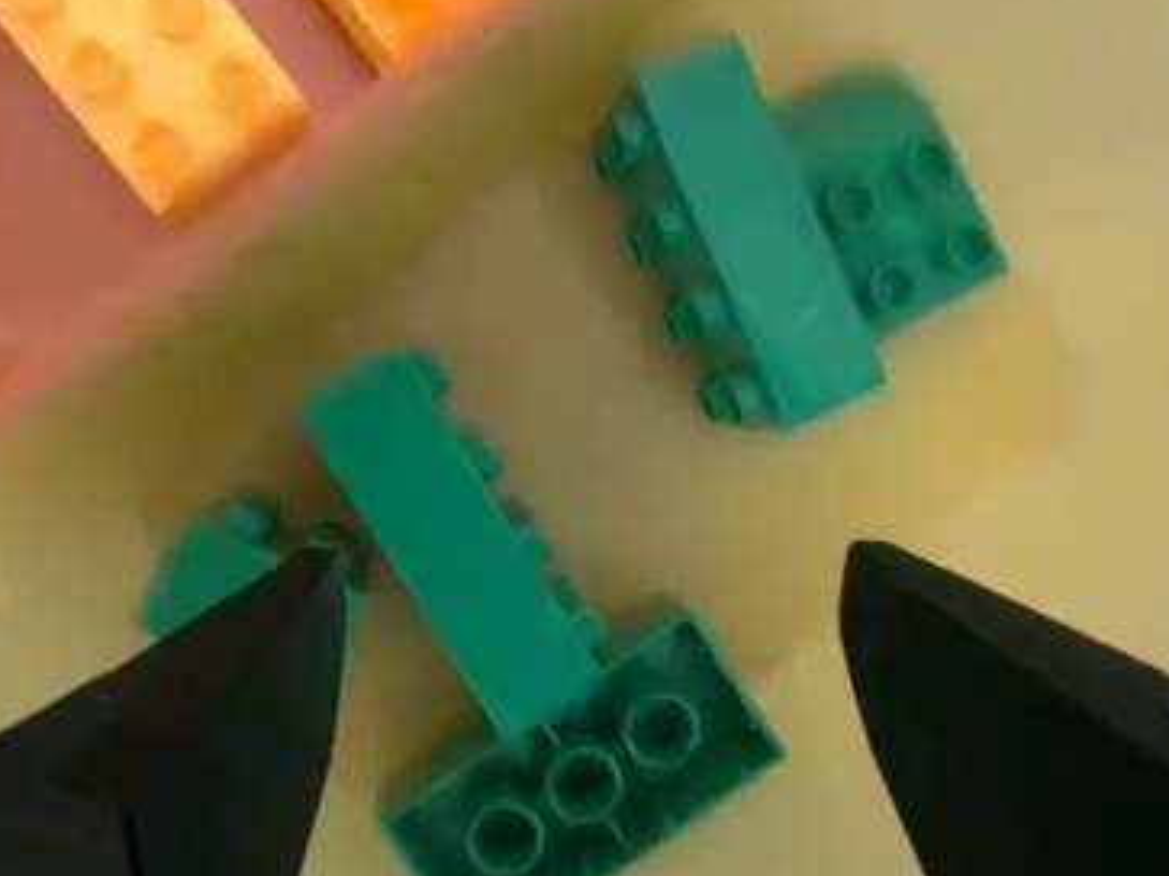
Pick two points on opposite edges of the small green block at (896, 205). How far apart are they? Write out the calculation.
True span ≈ 4.8 cm
Edge pixels: (836, 78), (943, 305)
Span in pixels = √((943 - 836)² + (305 - 78)²) = 251 px
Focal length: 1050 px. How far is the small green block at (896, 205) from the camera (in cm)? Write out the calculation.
Depth = focal length · true span / span in pixels = 1050 · 4.8 / 251 = 20.1 cm
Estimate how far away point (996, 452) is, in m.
0.206
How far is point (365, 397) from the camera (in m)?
0.162
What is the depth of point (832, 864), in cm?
20.1
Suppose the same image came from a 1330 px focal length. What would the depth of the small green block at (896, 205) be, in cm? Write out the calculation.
Depth = focal length · true span / span in pixels = 1330 · 4.8 / 251 = 25.4 cm
